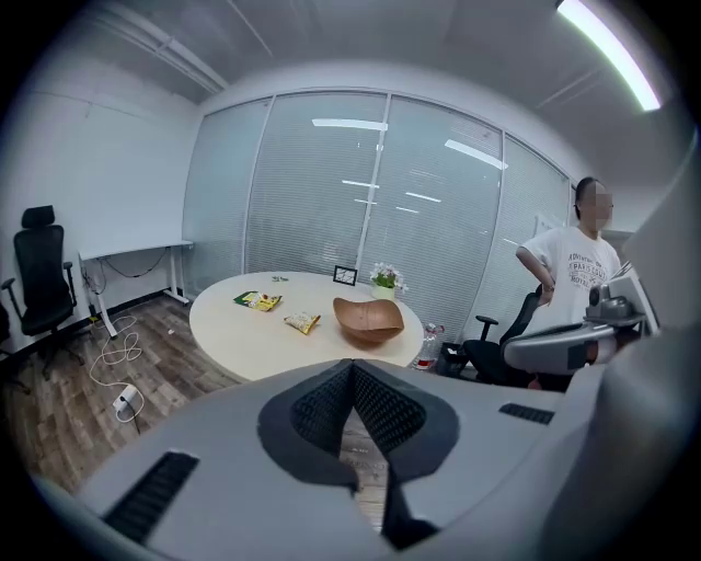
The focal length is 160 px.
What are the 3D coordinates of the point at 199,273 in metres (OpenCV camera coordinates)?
(-1.777, -0.079, 1.561)

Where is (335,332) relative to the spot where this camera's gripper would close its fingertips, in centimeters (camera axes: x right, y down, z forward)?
(-5.5, 11.6, 40.7)

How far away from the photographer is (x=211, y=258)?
1.497 metres

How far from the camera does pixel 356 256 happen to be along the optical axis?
1318mm

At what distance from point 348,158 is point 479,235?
4.034 feet

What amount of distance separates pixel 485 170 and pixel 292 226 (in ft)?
5.630

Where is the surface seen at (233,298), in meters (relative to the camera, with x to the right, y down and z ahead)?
(-0.463, 0.074, 0.578)

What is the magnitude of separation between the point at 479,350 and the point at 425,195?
1.275 meters

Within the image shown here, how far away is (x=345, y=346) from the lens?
1.479ft

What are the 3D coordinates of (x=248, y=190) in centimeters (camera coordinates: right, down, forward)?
(-95.7, -84.5, 129.7)

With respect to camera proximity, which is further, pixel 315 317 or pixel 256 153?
pixel 256 153

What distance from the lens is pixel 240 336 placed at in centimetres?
38.9

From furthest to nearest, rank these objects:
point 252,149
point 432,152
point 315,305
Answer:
point 252,149 → point 432,152 → point 315,305

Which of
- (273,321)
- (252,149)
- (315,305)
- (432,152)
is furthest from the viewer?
(252,149)

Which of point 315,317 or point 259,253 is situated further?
point 259,253

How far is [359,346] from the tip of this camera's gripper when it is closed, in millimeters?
380

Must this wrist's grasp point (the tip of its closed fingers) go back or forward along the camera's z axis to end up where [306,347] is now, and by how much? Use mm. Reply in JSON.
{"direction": "forward", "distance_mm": 305}

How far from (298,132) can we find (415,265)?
1.544 meters

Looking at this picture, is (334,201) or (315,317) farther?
(334,201)

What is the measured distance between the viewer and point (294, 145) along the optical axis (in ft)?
3.824

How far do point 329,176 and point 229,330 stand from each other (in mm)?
1278

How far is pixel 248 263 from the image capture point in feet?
4.797

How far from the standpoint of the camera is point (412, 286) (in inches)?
51.21

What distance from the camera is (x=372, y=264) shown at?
4.286 ft

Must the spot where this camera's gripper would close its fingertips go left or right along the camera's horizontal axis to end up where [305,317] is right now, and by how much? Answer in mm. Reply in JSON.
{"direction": "left", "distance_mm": 149}

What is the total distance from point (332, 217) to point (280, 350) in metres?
1.121

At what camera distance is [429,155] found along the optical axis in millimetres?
1049
